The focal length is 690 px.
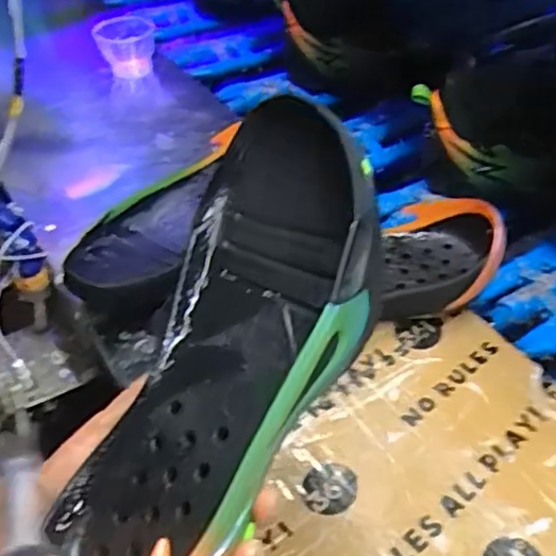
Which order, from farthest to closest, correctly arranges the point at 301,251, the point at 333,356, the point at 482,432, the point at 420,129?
the point at 420,129
the point at 482,432
the point at 301,251
the point at 333,356

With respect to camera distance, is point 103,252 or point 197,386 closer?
point 197,386

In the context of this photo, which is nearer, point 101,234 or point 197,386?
point 197,386

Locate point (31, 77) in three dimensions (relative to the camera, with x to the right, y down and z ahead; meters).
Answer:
(-0.274, -0.226, 0.797)

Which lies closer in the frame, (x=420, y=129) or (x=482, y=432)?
(x=482, y=432)

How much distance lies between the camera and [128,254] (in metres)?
0.557

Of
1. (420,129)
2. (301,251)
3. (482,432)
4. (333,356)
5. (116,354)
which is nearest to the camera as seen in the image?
(333,356)

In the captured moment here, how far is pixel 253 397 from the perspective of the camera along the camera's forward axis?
0.988 ft

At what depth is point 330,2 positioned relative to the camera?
1.091m

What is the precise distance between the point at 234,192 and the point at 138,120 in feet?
1.536

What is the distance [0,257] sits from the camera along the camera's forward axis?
522 mm

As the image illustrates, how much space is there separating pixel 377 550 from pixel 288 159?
0.716 ft

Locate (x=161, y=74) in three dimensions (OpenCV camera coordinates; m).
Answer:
(-0.140, -0.246, 0.843)

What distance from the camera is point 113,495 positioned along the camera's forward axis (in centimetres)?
31.4

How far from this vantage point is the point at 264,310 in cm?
32.1

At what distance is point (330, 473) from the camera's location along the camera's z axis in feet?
1.369

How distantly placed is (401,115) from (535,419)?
458 millimetres

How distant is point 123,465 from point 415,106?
0.592 m

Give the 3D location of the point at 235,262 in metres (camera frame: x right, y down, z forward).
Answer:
(-0.020, -0.008, 0.343)

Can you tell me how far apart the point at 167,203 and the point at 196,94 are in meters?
0.257

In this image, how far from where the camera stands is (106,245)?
21.73 inches

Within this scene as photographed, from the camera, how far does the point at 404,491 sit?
0.403 m

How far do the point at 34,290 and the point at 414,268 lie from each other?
29.7 centimetres
